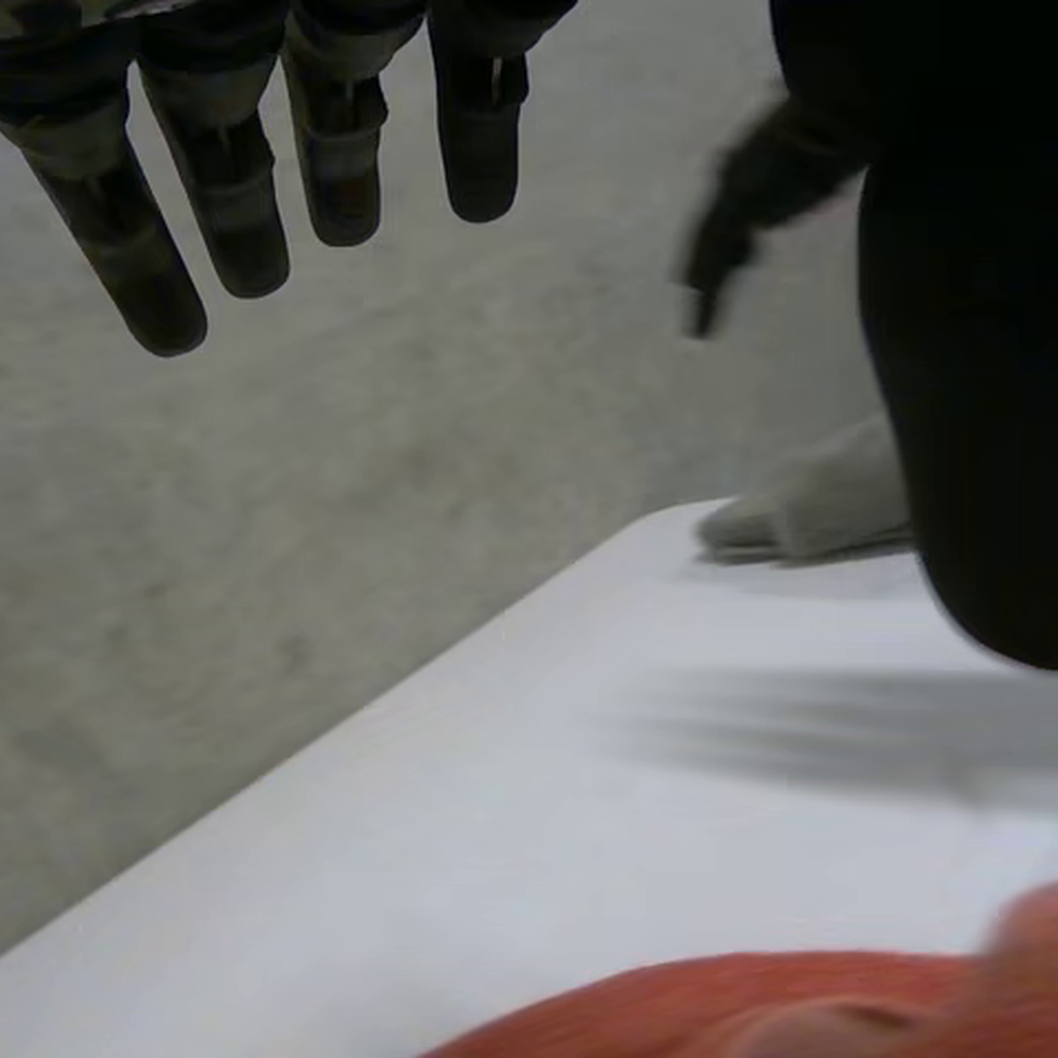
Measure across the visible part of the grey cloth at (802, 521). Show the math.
True span ≈ 7.4 cm
Opposite edges: (790, 457), (810, 557)
Apparent span = √((810 - 790)² + (557 - 457)²) = 102 px
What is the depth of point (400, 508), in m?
0.779
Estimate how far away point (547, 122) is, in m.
0.931
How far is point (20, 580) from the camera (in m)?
0.590
